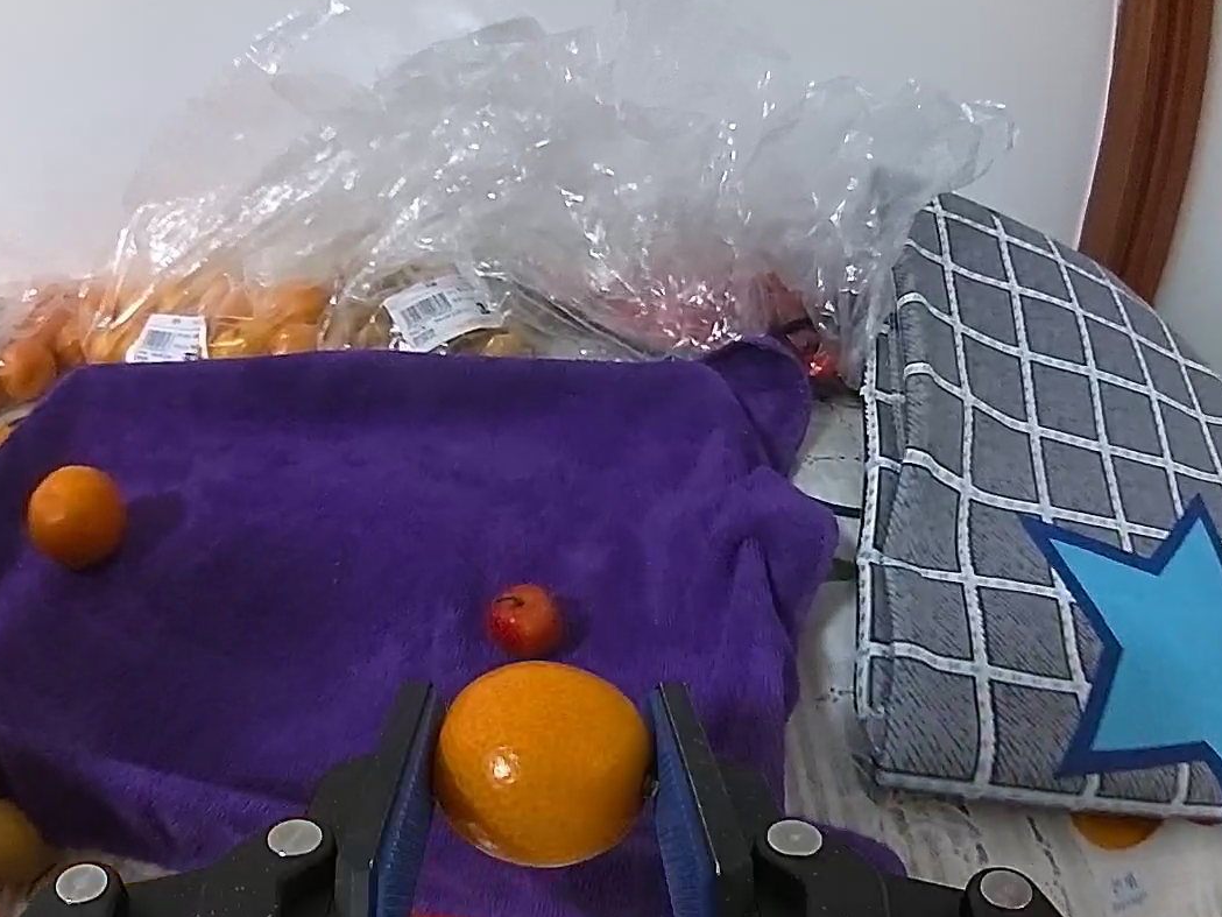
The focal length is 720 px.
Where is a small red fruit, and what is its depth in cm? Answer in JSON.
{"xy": [527, 622], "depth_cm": 21.3}
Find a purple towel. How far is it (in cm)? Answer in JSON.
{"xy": [332, 517], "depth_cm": 27.4}
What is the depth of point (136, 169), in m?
0.353
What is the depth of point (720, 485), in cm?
23.4
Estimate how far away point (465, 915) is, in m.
0.159
